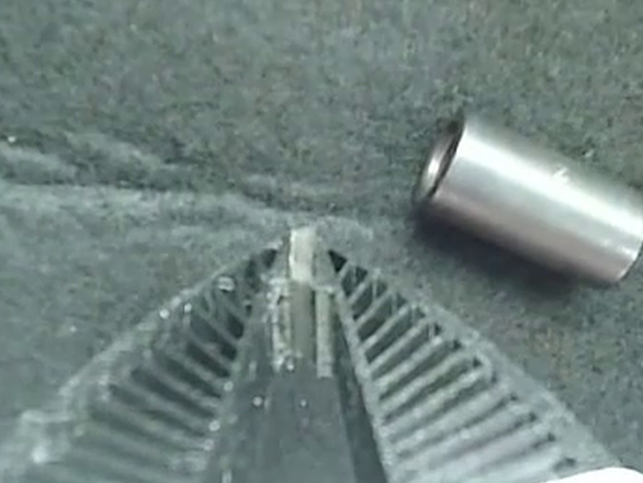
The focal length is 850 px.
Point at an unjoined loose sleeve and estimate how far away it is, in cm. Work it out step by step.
Position in the image: (533, 198)
Endpoints: (429, 155), (641, 249)
Size in the image = √((641 - 429)² + (249 - 155)²) = 232 px
Physical size ≈ 3.5 cm
Distance from the camera = focal length · physical size / size in the image = 850 · 3.5 / 232 = 12.8 cm
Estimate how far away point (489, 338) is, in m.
0.14
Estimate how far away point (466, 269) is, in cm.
13.9
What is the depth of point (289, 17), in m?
0.14
